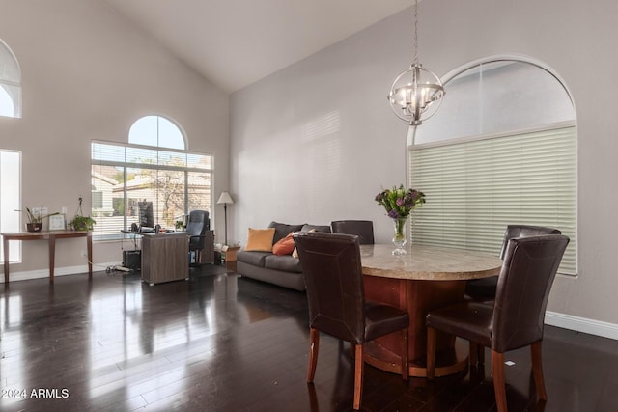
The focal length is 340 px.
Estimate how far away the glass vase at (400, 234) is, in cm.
290.4
